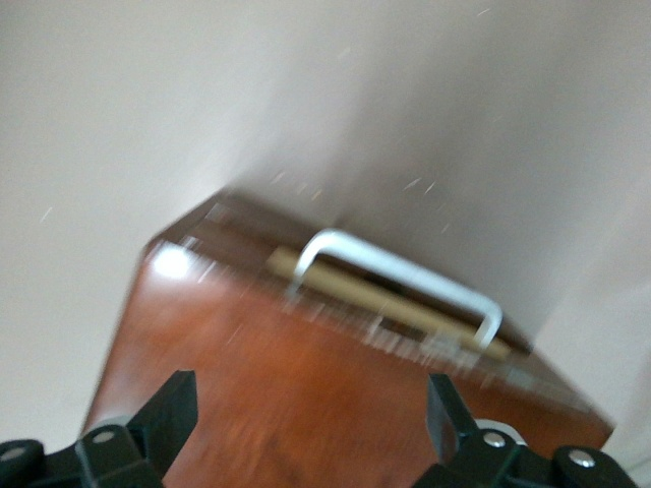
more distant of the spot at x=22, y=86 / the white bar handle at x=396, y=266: The spot at x=22, y=86.
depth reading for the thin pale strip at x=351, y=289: 28.8 centimeters.
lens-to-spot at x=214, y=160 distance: 41.4 centimeters.
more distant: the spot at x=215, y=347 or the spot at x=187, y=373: The spot at x=215, y=347.
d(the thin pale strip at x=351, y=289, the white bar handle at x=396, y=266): 3.7 centimeters.
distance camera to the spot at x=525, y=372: 28.6 centimeters.
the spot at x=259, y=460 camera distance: 26.9 centimeters.
